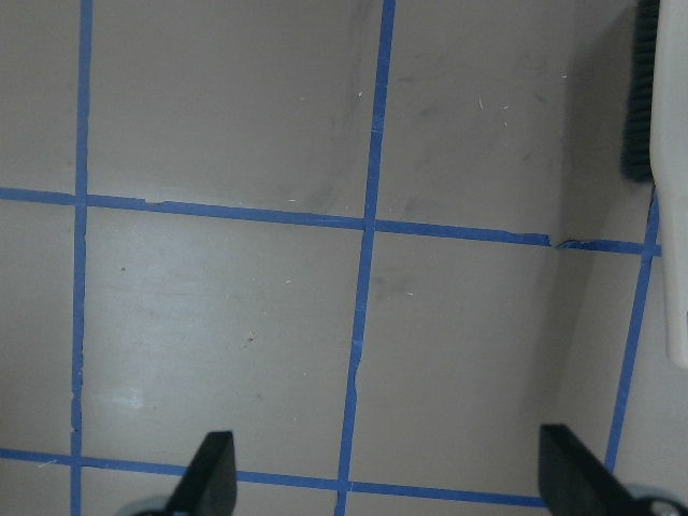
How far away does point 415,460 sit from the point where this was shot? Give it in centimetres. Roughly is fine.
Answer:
45 centimetres or so.
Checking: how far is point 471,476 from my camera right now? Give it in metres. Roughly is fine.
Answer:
Around 0.45 metres.
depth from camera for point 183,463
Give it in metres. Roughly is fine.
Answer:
Around 0.46 metres.
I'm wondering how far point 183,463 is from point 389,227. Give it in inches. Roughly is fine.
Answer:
They're about 11 inches apart.
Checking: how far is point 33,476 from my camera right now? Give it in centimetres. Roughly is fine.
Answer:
I'd say 46 centimetres.
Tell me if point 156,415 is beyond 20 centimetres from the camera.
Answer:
yes
